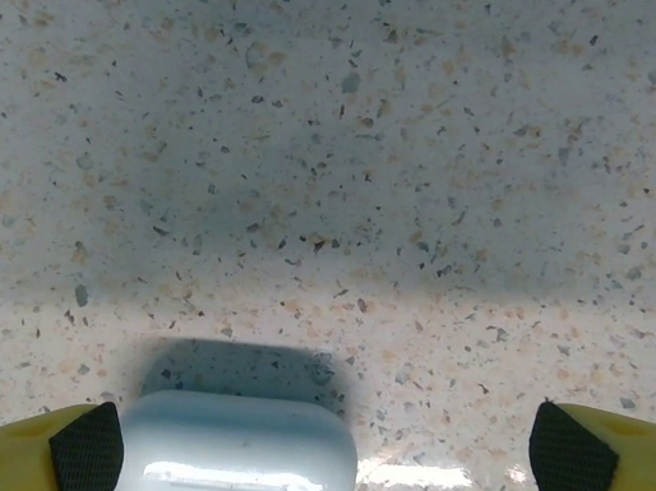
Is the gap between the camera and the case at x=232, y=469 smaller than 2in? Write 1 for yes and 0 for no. 0
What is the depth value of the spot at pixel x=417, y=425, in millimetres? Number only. 132
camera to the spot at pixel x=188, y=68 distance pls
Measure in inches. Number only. 4.6
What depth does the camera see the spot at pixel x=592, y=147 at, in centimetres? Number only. 12.2
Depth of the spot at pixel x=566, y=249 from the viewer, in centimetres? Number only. 12.6
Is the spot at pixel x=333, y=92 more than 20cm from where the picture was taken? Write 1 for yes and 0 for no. 0
